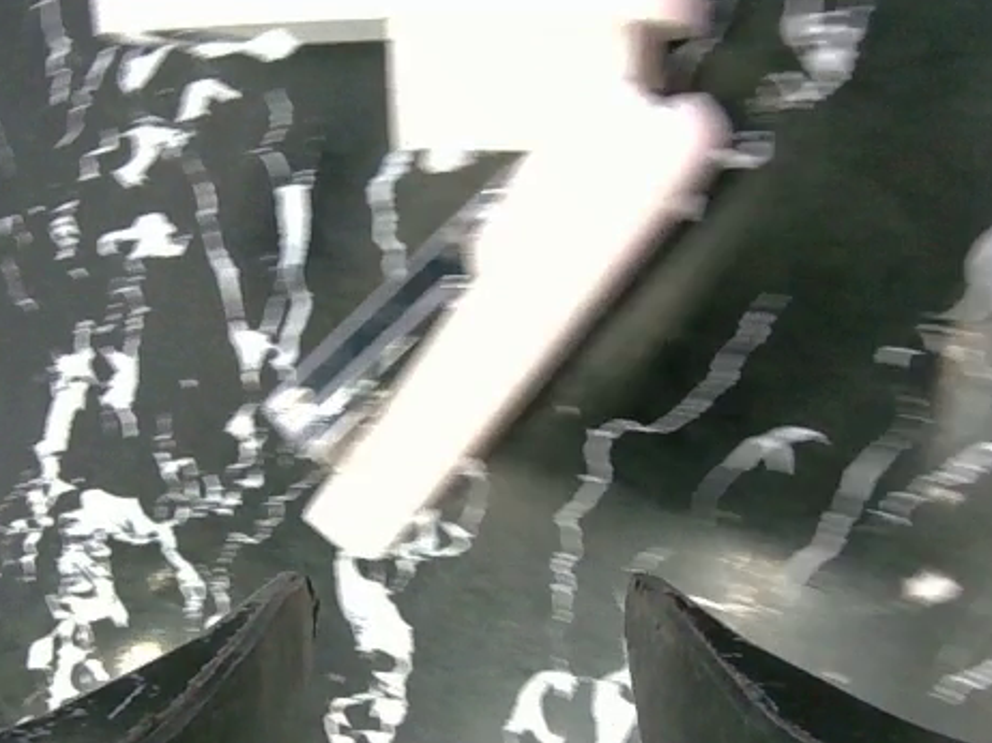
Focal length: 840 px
Q1. Do I correct left or right to get aligned with the stapler at <544, 69>?
A1. right

Q2. How far should the end effector advance along its axis to be level with the stapler at <544, 69>?
A2. 4.7cm

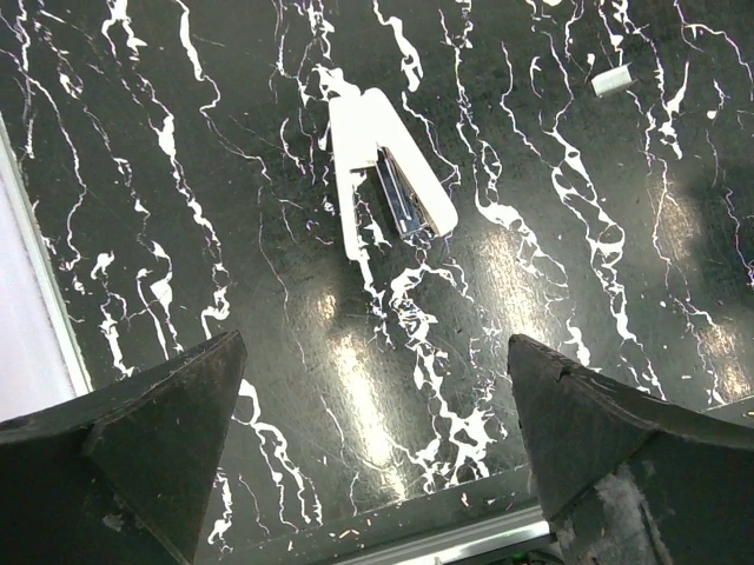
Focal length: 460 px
Q3. How far should the end effector advance along its axis to be level with the white stapler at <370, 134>?
A3. 18.1cm

